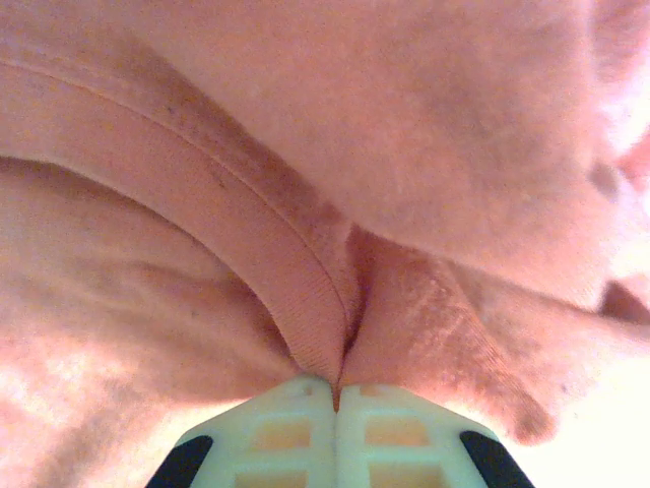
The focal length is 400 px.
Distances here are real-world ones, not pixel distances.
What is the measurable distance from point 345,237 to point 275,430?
0.138 ft

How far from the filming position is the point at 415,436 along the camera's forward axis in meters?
0.06

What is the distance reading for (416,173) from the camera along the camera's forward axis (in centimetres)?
8.2

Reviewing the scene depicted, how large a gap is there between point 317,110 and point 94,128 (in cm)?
4.5

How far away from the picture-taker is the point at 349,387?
80 mm

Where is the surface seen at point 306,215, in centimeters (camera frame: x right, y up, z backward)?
(-0.5, 0.6, -8.7)

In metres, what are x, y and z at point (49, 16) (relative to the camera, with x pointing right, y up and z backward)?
(-0.054, 0.044, -0.075)

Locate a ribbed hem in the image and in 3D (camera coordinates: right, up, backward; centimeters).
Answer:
(275, 275), at (-1.1, -0.7, -8.6)

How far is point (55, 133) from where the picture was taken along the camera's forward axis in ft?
0.25

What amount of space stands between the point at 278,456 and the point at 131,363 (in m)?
0.05

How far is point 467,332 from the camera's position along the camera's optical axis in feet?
0.30

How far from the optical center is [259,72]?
78 mm

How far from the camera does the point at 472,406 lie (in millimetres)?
95

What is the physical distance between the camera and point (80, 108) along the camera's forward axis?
7.8 centimetres

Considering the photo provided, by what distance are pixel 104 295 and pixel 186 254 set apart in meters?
0.02
